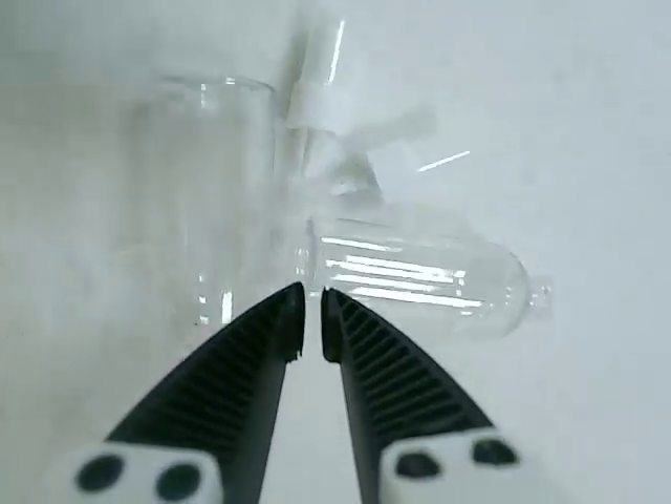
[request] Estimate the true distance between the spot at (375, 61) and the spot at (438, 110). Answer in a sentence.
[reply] Between the spot at (375, 61) and the spot at (438, 110), the distance is 3.5 cm.
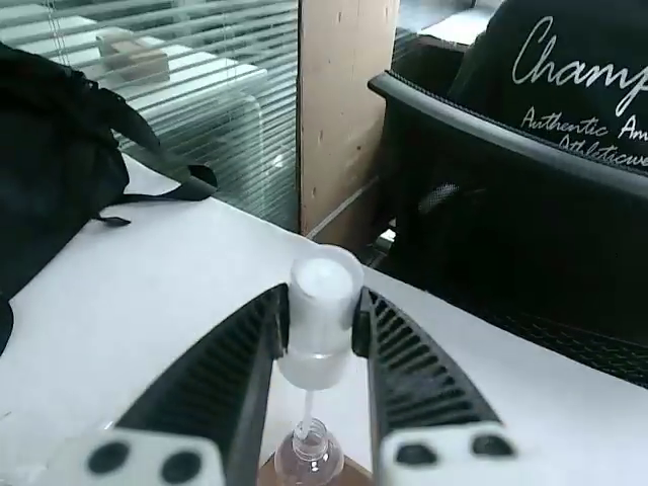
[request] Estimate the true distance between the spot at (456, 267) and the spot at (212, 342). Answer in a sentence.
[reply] Between the spot at (456, 267) and the spot at (212, 342), the distance is 56.1 cm.
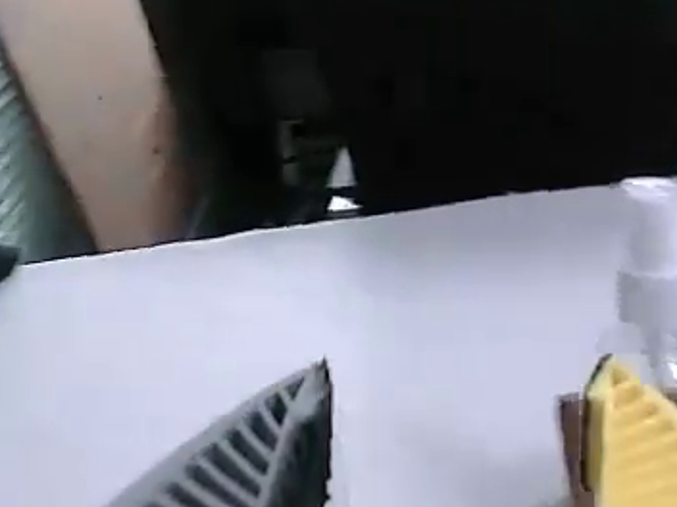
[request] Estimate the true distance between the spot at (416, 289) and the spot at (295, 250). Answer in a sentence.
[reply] Between the spot at (416, 289) and the spot at (295, 250), the distance is 9.1 cm.
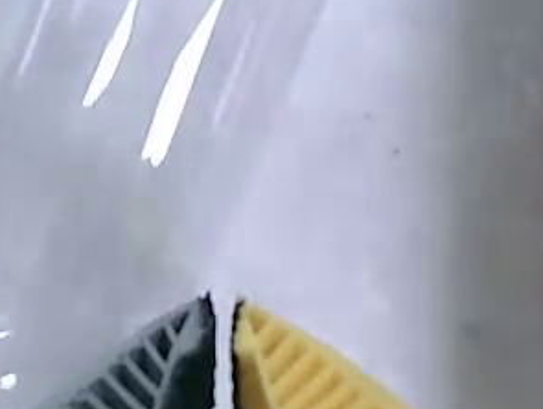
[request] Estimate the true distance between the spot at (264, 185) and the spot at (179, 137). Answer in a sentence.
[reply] Between the spot at (264, 185) and the spot at (179, 137), the distance is 1.7 cm.
